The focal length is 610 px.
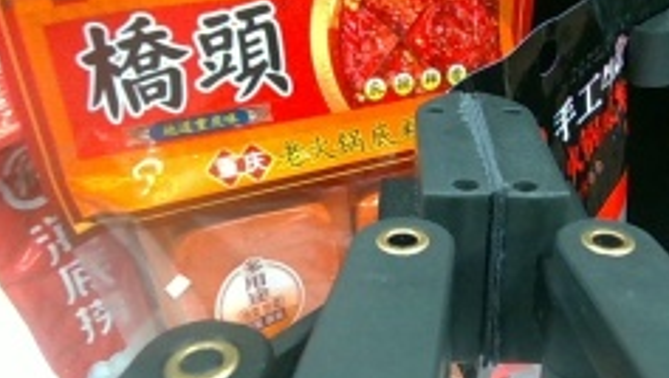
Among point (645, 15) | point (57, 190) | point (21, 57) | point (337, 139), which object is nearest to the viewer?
point (645, 15)

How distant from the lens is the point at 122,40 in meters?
0.205

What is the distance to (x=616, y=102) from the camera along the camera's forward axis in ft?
0.556

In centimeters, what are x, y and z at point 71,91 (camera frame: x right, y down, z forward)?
(-8.0, -3.1, 20.4)

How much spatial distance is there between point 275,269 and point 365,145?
58 millimetres

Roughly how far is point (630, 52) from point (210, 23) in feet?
0.442

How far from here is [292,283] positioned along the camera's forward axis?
24.4 centimetres

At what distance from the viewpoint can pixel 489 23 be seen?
23.9cm

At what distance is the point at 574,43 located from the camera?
0.484 ft

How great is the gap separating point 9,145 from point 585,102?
6.73 inches

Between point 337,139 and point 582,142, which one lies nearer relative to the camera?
point 582,142

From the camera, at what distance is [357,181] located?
0.785ft

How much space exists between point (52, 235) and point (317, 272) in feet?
0.307

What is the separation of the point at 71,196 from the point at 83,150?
0.052 feet

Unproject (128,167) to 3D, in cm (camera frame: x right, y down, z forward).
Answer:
(-6.7, -0.7, 21.8)

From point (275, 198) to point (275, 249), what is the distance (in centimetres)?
2.0

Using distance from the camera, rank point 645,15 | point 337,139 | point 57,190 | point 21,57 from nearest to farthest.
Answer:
point 645,15, point 21,57, point 57,190, point 337,139

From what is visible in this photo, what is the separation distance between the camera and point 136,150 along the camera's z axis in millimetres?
218

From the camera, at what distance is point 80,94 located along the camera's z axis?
8.11 inches

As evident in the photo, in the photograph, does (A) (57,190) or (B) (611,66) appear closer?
(B) (611,66)

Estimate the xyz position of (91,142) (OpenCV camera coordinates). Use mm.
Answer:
(-78, -15, 213)

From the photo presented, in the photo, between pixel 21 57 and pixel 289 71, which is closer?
pixel 21 57

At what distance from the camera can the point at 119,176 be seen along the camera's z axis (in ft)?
0.712
